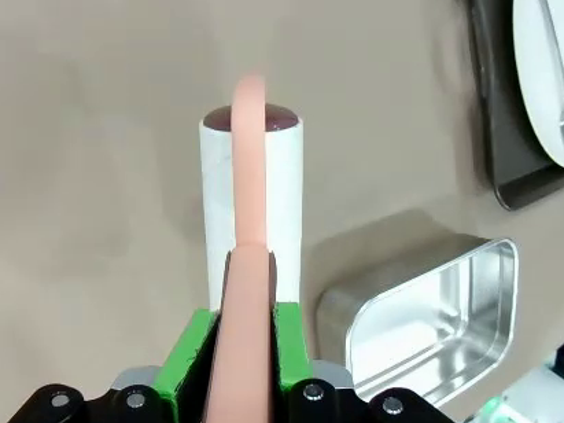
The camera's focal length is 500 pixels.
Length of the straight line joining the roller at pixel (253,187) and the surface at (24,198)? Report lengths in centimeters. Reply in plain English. The real-world distance between the roller at pixel (253,187) and the surface at (24,198) is approximately 15.6 cm.
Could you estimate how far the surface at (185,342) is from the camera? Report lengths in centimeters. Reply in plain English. Along the camera's viewing axis, the surface at (185,342) is 13.7 cm out.
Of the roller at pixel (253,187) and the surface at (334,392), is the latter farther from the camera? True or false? False
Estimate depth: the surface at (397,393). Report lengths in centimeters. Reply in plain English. The surface at (397,393) has a depth from the camera of 11.3 cm.
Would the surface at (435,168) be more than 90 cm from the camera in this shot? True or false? False
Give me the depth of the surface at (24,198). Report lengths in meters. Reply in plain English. From the lens, the surface at (24,198) is about 0.255 m away.
